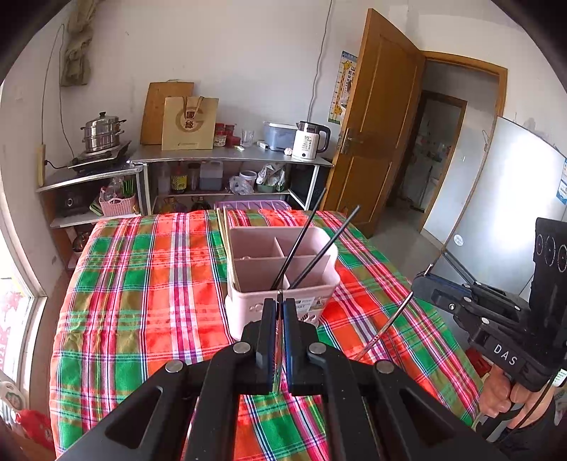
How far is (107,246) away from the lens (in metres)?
0.385

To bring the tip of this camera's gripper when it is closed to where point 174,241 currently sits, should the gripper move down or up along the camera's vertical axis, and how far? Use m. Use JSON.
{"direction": "up", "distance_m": 0.051}

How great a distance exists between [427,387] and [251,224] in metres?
0.549

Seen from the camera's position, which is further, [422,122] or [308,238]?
[422,122]

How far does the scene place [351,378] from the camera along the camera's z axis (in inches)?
2.40

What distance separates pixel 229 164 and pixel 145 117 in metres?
0.715

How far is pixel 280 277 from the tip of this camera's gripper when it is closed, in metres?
0.161

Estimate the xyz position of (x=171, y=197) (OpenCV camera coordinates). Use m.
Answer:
(-0.753, -0.348, 1.337)

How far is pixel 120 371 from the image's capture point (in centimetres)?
20.5

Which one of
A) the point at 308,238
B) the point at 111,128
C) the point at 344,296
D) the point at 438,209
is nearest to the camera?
the point at 308,238

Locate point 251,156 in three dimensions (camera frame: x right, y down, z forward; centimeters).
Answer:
(-16.7, -51.6, 113.7)

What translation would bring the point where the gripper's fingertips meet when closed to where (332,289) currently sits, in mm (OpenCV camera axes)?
(70, 21, 157)

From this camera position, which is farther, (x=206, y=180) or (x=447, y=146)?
(x=447, y=146)

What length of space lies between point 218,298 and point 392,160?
1811mm

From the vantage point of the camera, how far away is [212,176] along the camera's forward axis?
1.367 metres

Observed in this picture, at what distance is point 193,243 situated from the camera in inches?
18.15

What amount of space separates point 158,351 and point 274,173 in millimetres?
1455

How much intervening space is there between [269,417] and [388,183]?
1.972m

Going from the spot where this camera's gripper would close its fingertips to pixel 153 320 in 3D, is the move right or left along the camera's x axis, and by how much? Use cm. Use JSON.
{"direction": "left", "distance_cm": 20.0}

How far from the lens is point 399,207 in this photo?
3217mm

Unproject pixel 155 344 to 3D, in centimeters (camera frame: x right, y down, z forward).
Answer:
(-18.4, 14.0, 25.8)

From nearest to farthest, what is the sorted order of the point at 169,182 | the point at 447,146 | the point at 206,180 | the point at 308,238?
the point at 308,238
the point at 169,182
the point at 206,180
the point at 447,146

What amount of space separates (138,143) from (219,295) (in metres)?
1.372

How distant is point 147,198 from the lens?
3.285 ft

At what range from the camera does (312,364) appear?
2.90 inches

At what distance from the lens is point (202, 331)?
0.977ft

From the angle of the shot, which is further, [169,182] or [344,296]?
[169,182]
